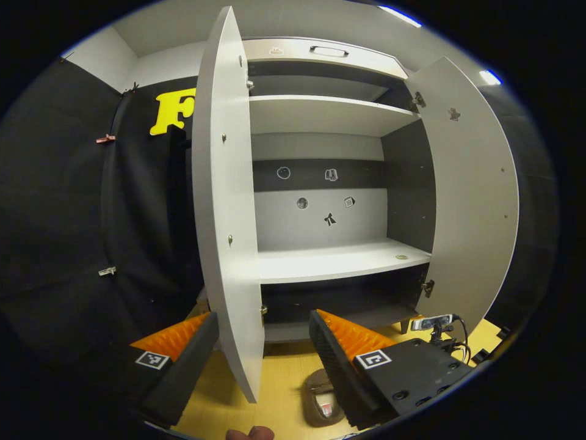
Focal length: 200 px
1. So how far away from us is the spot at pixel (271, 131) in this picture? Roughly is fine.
around 602 mm
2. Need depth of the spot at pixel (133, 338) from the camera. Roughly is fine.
around 568 mm
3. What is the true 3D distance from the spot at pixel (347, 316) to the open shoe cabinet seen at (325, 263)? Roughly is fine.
around 218 mm
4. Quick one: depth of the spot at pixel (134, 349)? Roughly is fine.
around 53 mm
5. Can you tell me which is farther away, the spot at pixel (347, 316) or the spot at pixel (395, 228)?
the spot at pixel (395, 228)
